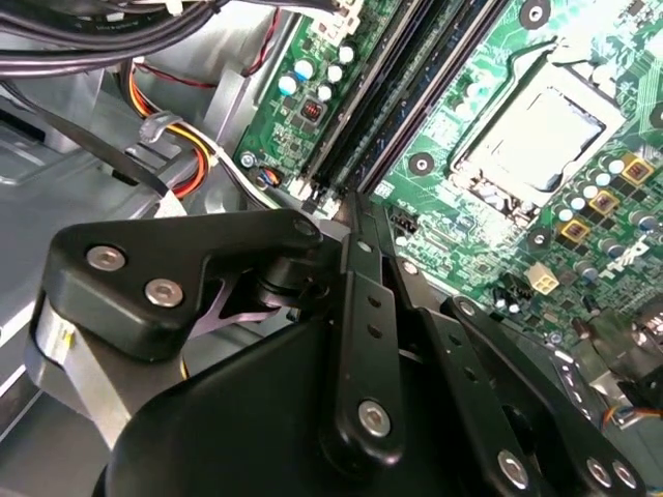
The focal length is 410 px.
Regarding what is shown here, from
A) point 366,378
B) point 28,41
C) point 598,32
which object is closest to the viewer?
point 366,378

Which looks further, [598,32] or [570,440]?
[598,32]

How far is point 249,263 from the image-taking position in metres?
0.10

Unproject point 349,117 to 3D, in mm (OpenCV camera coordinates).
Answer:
(8, -55, 175)

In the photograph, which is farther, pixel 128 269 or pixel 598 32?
pixel 598 32

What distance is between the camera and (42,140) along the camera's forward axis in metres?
0.21

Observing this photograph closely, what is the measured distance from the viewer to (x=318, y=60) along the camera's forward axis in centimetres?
17.4

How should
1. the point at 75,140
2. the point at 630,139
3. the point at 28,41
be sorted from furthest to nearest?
1. the point at 630,139
2. the point at 75,140
3. the point at 28,41

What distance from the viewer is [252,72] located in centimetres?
19.2

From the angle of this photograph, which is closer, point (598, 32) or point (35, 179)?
point (35, 179)

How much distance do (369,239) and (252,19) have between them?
0.12 meters

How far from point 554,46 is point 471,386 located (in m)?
0.15

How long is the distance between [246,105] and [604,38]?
6.20 inches

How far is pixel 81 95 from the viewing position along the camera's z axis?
15.1 cm

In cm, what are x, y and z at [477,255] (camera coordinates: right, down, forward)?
(8.0, 0.5, 22.2)

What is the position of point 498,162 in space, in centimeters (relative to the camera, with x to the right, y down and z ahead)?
(7.9, -3.9, 19.1)

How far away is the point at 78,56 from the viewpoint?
12.5 cm

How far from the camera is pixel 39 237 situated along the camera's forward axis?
0.11 m

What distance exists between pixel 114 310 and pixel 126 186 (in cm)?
9.3

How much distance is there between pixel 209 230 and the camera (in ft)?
0.31

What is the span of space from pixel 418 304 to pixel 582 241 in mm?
150

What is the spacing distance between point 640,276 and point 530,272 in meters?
0.06

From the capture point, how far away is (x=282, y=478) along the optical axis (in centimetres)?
5.5
